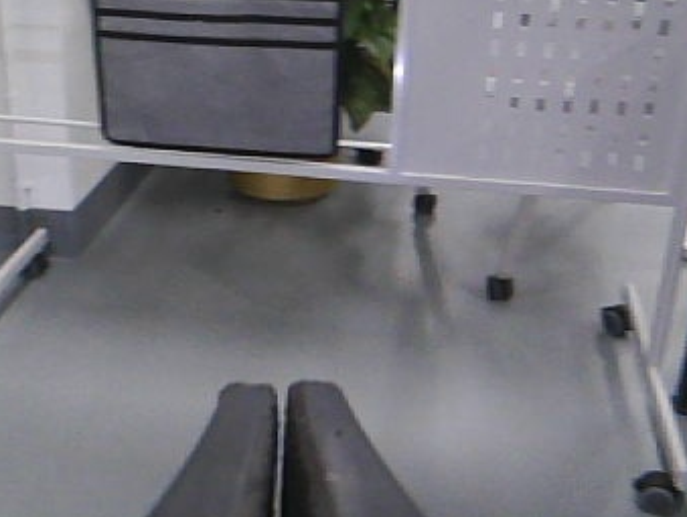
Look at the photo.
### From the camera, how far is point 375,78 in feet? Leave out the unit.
7.2

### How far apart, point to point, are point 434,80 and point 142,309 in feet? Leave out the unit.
2.6

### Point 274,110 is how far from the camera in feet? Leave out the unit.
5.2

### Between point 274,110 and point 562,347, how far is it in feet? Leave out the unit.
2.5

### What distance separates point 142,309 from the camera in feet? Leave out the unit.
6.6

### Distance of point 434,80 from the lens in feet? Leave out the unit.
5.1

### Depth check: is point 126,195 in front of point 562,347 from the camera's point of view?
no

